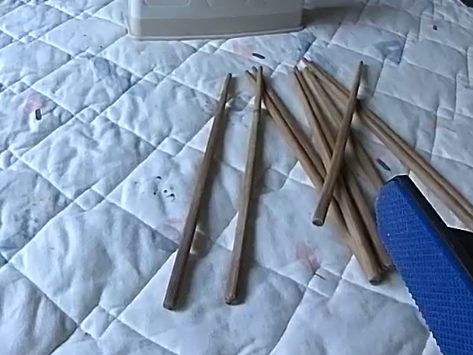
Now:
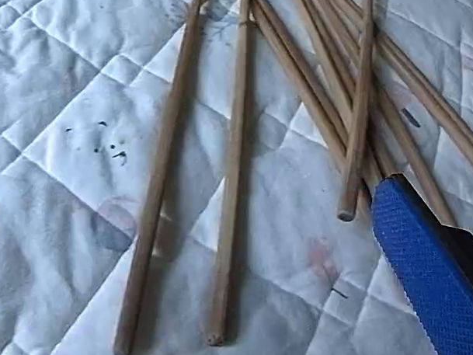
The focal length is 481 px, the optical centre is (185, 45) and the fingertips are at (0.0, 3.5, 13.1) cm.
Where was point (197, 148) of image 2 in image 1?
[222, 191]
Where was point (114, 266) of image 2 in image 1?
[166, 260]
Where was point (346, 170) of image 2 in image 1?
[321, 197]
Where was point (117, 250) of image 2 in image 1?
[168, 251]
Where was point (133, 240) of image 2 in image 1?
[178, 244]
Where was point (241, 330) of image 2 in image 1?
[248, 296]
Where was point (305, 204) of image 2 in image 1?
[296, 222]
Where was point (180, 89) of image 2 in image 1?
[210, 155]
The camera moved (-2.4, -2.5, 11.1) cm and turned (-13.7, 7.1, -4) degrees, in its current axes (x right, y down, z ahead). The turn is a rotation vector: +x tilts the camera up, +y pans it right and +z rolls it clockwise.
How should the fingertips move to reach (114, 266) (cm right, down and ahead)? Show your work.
Match in image 1: (166, 260)
Lens distortion: significant, but it mostly cancels in the depth
Corrected for the turn = (166, 260) rotated by (13.7, -7.1, 4) degrees = (99, 131)
Shift in y = 131 - 266 = -135 px
Pixels from centre = 131 - 45 = 86 px
Depth = (focal length * move down - pixels from centre * move ahead) / shift = (481 * (-2.5) - 86 * 11.1) / (-135) = (-1202.5 - 954.6) / (-135) = -2157.1 / (-135) = 16.0 cm
Right of the camera ≈ -2.6 cm
Down from the camera ≈ 8.0 cm
Offset = (right, down, depth) - fingertips = (-2.6, 8.0, 16.0) - (0.0, 3.5, 13.1) = (-2.6, 4.5, 2.9) cm
Would closing now pinch that exact spot? no
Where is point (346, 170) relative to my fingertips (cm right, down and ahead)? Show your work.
Match in image 1: (321, 197)
Lens distortion: significant, but it mostly cancels in the depth
Corrected for the turn = (321, 197) rotated by (13.7, -7.1, 4) degrees = (247, 81)
Shift in x = 247 - 346 = -99 px
Pixels from centre = 247 - 185 = 62 px
Depth = (focal length * move right - pixels from centre * move ahead) / shift = (481 * (-2.4) - 62 * 11.1) / (-99) = (-1154.4 - 688.2) / (-99) = -1842.6 / (-99) = 18.6 cm
Right of the camera ≈ 6.6 cm
Down from the camera ≈ 5.2 cm
Offset = (right, down, depth) - fingertips = (6.6, 5.2, 18.6) - (0.0, 3.5, 13.1) = (6.6, 1.7, 5.5) cm
Would closing now pinch that exact spot? no
